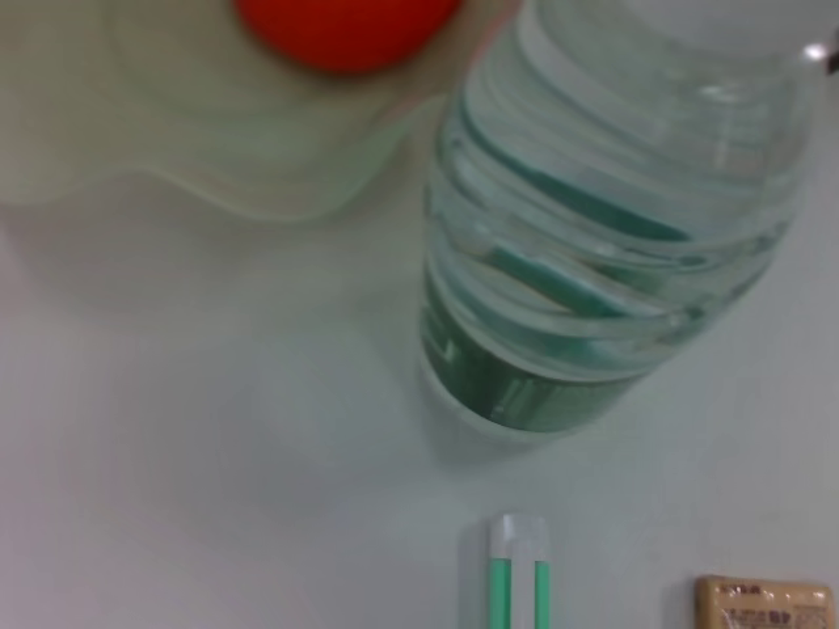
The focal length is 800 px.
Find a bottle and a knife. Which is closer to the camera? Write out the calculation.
Bottle: pixel (604, 248), depth ≈ 11.6 cm
Knife: pixel (518, 577), depth ≈ 21.5 cm
Depths: 11.6 < 21.5
Answer: bottle
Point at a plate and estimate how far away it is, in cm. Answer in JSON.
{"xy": [198, 143], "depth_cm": 25.6}
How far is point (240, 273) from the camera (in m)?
0.245
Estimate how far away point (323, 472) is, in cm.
22.7
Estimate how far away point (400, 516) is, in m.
0.223
